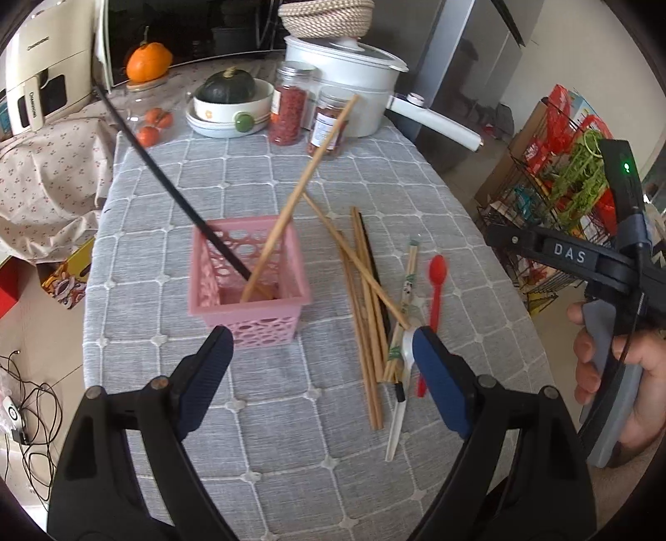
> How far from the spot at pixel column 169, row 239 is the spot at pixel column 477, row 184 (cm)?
about 136.3cm
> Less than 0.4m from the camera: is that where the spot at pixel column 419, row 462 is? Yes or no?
yes
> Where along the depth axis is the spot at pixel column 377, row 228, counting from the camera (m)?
about 0.342m
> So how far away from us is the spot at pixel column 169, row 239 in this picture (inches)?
about 10.5in
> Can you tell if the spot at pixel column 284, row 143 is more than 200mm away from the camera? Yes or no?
yes
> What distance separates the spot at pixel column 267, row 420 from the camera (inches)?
about 7.4in
